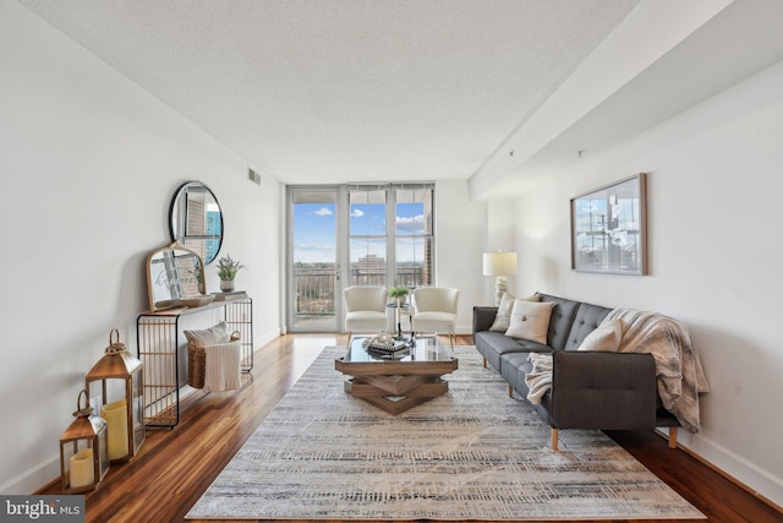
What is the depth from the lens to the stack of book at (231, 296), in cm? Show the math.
Opposite edges: (214, 297), (247, 294)
Physical size across the line of sight ≈ 34.4 cm
Apparent size = √((247 − 214)² + (297 − 294)²) = 33 px
Focal length ≈ 350 px
Depth = focal length × physical size ÷ apparent size = 350 × 34.4 ÷ 33 = 364.8 cm
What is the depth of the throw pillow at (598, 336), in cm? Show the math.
Opposite edges: (580, 344), (620, 344)
Physical size across the line of sight ≈ 26.7 cm
Apparent size = 620 − 580 = 40 px
Depth = focal length × physical size ÷ apparent size = 350 × 26.7 ÷ 40 = 233.6 cm
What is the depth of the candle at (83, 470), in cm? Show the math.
Opposite edges: (81, 449), (82, 487)
Physical size across the line of sight ≈ 20.3 cm
Apparent size = √((82 − 81)² + (487 − 449)²) = 38 px
Depth = focal length × physical size ÷ apparent size = 350 × 20.3 ÷ 38 = 187.0 cm
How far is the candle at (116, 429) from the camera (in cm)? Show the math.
Opposite edges: (112, 402), (120, 459)
Physical size across the line of sight ≈ 35.8 cm
Apparent size = √((120 − 112)² + (459 − 402)²) = 58 px
Depth = focal length × physical size ÷ apparent size = 350 × 35.8 ÷ 58 = 216.0 cm
